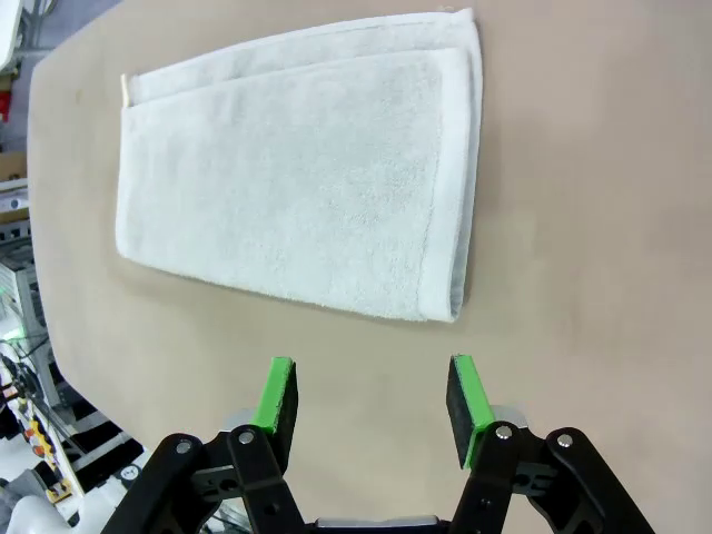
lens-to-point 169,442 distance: 9.2 centimetres
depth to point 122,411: 50.6 centimetres
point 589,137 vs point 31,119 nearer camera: point 589,137
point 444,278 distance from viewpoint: 22.3 centimetres
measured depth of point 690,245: 16.4 centimetres
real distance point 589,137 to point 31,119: 77.9 centimetres
